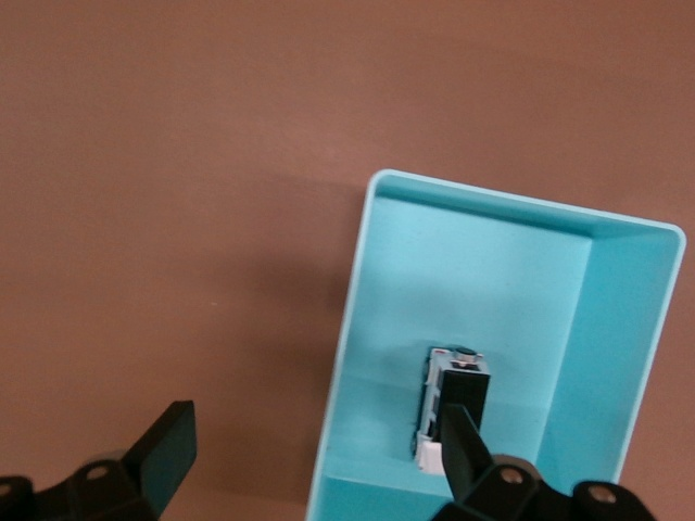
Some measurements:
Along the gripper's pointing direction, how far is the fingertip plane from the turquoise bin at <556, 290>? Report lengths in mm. 251
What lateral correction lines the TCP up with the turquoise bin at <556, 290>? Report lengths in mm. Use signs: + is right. +218
